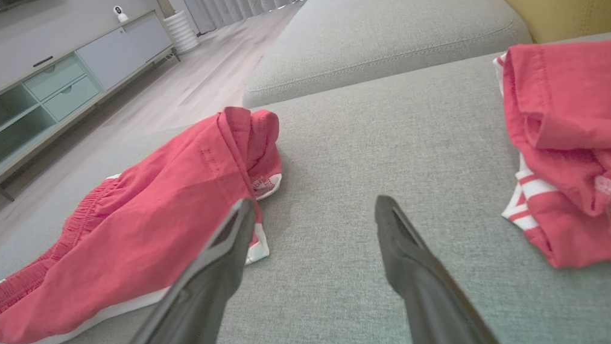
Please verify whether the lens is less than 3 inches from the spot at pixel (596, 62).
No
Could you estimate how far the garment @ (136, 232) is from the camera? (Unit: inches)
The garment @ (136, 232) sits about 8.1 inches away.
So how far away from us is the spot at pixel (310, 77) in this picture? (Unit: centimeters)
That's 57.8 centimeters.
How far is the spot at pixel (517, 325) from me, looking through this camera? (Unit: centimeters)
Looks like 12.7 centimeters.
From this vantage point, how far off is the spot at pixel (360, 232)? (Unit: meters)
Somewhere near 0.192 meters.
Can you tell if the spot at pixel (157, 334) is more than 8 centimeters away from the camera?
No
